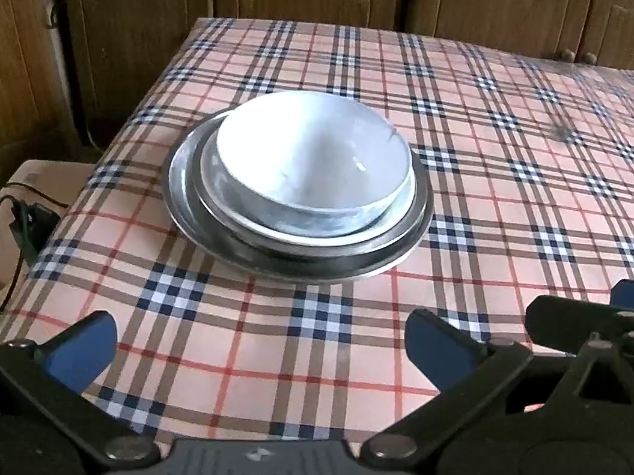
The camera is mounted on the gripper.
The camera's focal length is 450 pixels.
Could a parallel gripper set to 30 centimeters close around the round white ceramic bowl at (312, 164)? Reply YES or NO.

YES

What is the distance between the camera and the round white ceramic bowl at (312, 164)? Reply in plain English.

The camera is separated from the round white ceramic bowl at (312, 164) by 34.3 centimeters.

